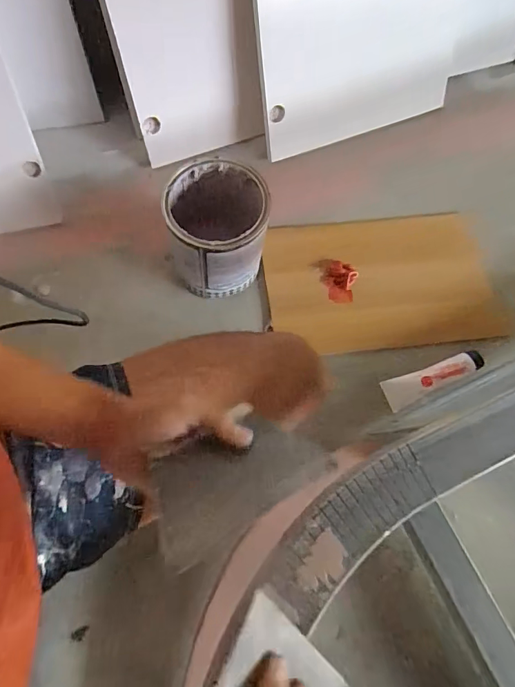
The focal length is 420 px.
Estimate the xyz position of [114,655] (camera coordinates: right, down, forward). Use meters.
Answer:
(-0.200, 0.411, 0.656)

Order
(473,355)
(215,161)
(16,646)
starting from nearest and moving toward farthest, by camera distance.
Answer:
(16,646) < (215,161) < (473,355)

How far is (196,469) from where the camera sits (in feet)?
1.152

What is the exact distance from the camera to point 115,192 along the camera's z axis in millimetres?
805

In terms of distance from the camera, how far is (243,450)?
1.185 ft

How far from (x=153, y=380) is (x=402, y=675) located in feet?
1.758

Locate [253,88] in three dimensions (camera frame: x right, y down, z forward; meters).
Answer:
(-0.007, -0.517, 0.774)

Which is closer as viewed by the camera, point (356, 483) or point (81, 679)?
point (356, 483)

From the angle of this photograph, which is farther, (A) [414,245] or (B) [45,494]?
(A) [414,245]

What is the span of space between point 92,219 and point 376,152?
0.615 m

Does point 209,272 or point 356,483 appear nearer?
point 356,483

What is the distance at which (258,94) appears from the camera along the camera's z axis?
78.9 centimetres

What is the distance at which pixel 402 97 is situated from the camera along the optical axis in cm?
88.5

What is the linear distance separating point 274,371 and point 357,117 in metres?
0.672

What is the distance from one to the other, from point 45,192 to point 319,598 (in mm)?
792

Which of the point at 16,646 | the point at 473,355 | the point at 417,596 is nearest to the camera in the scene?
the point at 16,646

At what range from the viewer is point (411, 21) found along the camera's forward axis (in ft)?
2.715

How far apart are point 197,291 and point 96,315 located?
0.196 meters

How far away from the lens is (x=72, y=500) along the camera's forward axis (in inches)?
16.45

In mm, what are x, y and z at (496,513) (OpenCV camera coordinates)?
(372, 253, 780)

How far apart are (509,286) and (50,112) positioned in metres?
1.043

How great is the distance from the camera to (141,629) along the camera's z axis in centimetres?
65.5

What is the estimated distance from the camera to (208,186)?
644 millimetres
